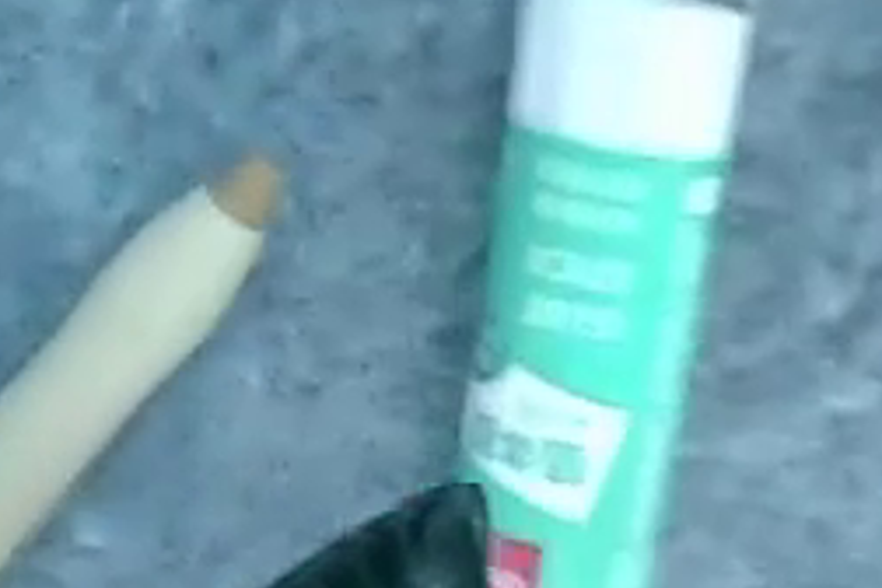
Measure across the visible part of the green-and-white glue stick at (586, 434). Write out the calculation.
Real span ≈ 1.9 cm
Endpoints: (462, 414), (673, 449)
Apparent span = √((673 − 462)² + (449 − 414)²) = 214 px
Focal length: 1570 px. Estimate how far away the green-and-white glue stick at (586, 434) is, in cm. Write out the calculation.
Distance = focal length × real span ÷ apparent span = 1570 × 1.9 ÷ 214 = 13.9 cm
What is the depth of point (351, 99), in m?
0.147
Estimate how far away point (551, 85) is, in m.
0.131
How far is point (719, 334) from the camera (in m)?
0.151
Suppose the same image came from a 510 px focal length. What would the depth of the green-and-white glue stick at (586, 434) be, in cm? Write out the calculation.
Distance = focal length × real span ÷ apparent span = 510 × 1.9 ÷ 214 = 4.5 cm
